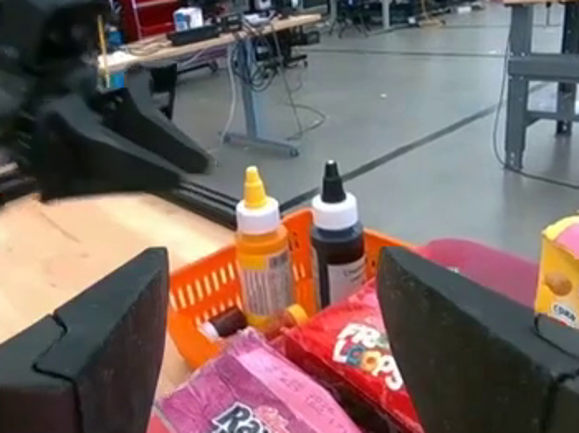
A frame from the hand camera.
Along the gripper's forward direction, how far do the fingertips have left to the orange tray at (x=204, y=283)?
8.7 inches
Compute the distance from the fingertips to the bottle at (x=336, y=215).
8.8 inches
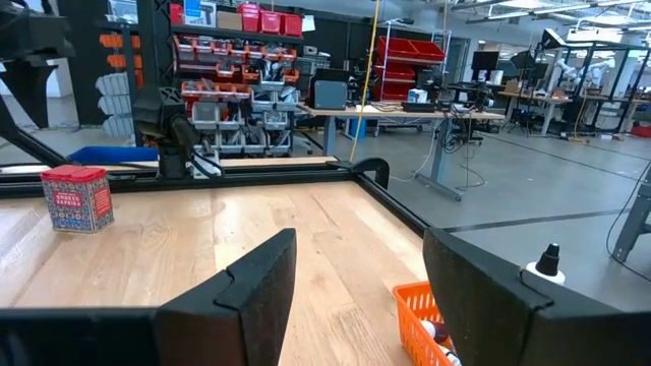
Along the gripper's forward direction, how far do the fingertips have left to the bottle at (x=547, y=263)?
4.9 inches
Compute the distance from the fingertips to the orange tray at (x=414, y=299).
8.8 inches
